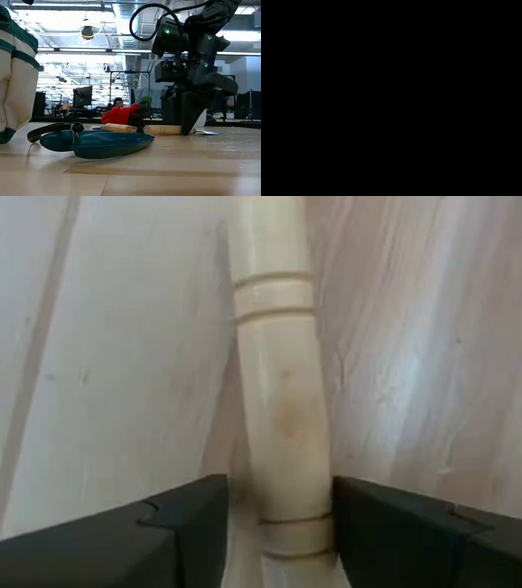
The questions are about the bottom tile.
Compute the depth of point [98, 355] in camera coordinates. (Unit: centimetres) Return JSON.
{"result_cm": 10.6}

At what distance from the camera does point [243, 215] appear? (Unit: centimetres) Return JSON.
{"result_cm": 9.6}

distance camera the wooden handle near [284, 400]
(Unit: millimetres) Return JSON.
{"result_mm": 92}

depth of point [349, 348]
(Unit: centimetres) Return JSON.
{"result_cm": 10.6}

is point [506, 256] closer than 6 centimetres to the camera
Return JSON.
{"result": false}

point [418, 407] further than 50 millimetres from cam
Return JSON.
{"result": true}

